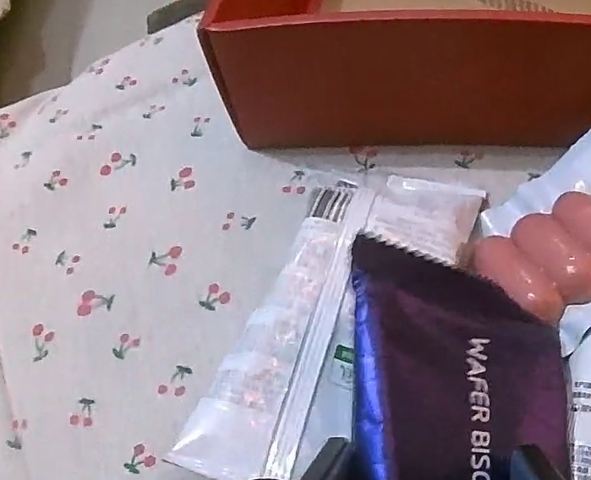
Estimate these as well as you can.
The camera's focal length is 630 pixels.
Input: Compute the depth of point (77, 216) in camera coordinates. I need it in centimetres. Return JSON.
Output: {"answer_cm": 28.2}
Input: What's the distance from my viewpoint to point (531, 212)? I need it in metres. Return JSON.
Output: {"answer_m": 0.220}
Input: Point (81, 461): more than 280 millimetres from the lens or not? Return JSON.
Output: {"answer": false}
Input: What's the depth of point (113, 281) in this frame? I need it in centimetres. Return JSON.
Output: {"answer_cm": 25.5}
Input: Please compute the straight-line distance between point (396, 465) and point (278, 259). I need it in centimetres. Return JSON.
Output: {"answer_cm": 13.4}
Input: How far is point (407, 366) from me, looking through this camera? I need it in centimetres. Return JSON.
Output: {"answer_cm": 12.5}
